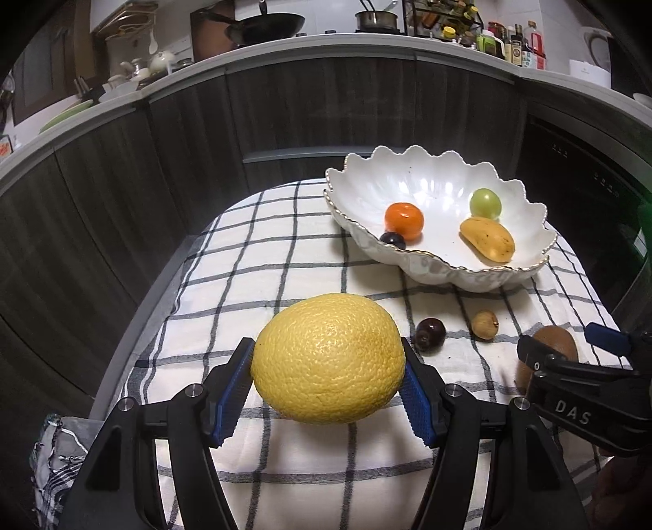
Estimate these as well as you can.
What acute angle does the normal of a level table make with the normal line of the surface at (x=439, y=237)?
About 2°
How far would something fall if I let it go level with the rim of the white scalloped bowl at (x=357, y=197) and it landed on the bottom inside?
About 60 millimetres
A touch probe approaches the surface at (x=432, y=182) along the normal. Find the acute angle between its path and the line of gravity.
About 45°
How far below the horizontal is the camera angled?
About 42°
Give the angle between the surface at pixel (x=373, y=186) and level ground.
About 50°
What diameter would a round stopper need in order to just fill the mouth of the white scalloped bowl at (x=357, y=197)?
About 271 millimetres
